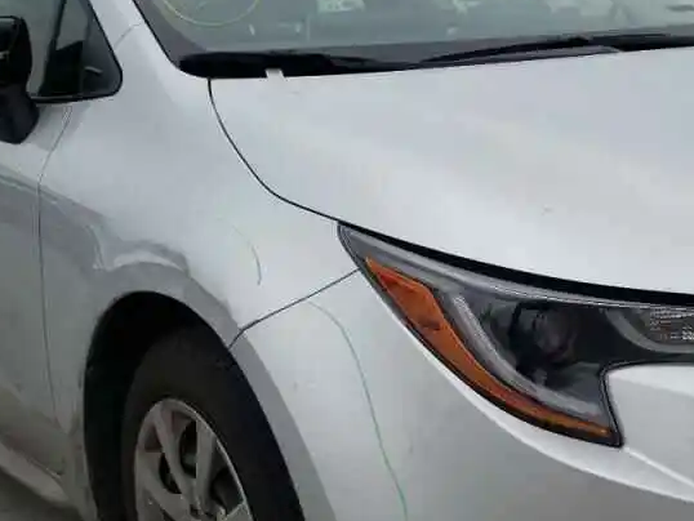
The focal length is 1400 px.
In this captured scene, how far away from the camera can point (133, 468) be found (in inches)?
103

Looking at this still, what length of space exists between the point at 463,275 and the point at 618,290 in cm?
22

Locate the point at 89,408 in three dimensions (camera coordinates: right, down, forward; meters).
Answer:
(-0.47, 0.28, 2.67)

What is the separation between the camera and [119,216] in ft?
8.16

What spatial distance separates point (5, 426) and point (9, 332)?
280 millimetres

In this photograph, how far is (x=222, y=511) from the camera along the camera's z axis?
7.75ft

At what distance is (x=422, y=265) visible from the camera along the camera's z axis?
196 centimetres

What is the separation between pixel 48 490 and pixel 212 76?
101 cm

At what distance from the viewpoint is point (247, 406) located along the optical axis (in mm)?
2187

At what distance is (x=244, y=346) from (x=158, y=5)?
0.85 metres

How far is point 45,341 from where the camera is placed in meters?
2.78

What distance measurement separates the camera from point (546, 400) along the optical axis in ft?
6.01

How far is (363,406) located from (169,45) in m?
0.92

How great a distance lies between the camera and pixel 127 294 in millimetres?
2455

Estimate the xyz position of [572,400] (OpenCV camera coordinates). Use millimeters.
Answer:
(295, 184, 1824)

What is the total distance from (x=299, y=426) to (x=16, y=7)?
4.86 ft

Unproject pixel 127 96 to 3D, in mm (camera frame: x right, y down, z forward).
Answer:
(-392, -295, 2594)

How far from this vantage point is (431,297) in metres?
1.93
